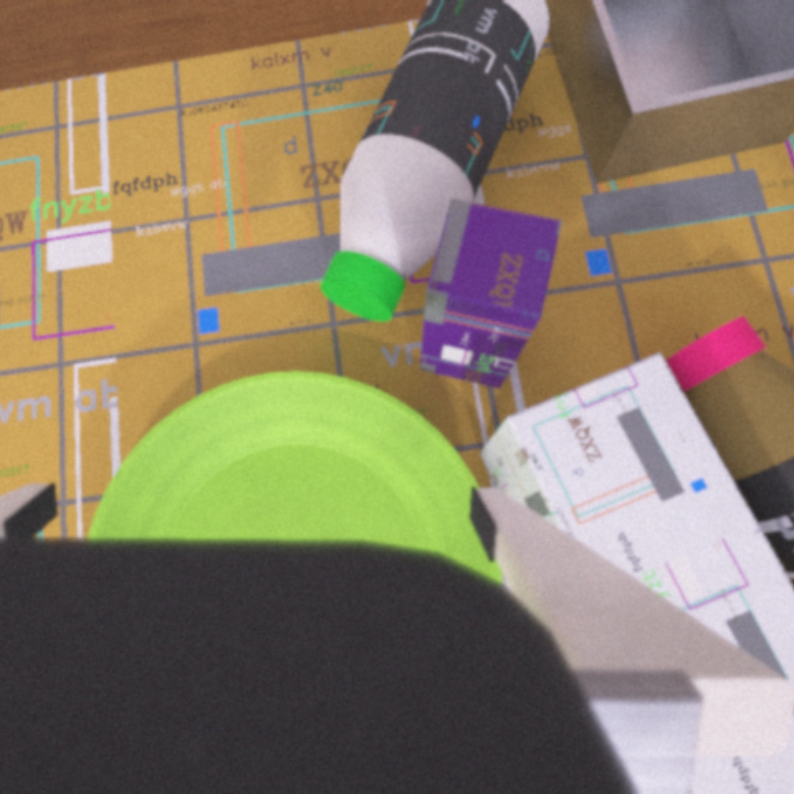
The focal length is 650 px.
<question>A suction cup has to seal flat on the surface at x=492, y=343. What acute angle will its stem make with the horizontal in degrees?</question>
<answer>0 deg</answer>
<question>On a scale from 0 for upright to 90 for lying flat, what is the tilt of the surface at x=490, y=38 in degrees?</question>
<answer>68 deg</answer>
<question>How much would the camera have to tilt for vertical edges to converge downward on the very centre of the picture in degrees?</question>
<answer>14 deg</answer>
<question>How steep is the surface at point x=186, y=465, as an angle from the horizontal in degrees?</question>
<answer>33 deg</answer>
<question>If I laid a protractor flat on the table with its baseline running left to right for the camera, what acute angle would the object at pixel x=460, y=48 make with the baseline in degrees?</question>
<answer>67 deg</answer>
